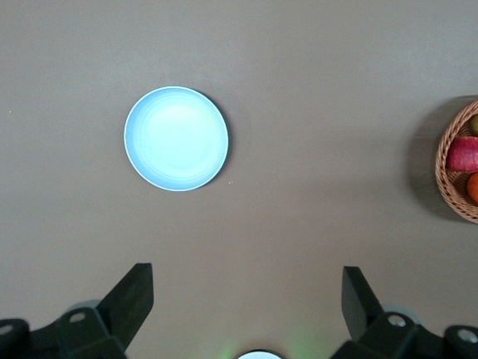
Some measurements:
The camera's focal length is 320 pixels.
> Not the length, the width: how wide is the blue plate at (176, 135)? Round it. Don't use digits.
Eight inches
> which one is more distant the red apple or the blue plate at (176, 135)
The blue plate
> Find the real distance, not the image one, between the red apple at (469, 151) and the blue plate at (176, 135). Round it. Don't use digits.
Twenty-one inches
